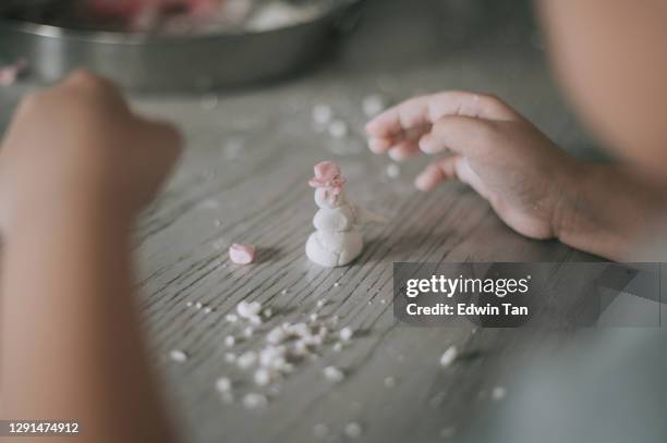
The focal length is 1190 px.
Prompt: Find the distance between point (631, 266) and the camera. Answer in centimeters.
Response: 45.6

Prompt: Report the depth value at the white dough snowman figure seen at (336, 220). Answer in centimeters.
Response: 46.9

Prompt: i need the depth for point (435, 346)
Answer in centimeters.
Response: 43.7

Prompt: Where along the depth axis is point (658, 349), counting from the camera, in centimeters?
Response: 41.8

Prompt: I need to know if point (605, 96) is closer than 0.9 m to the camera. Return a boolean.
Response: true

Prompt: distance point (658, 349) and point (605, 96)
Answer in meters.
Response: 0.094

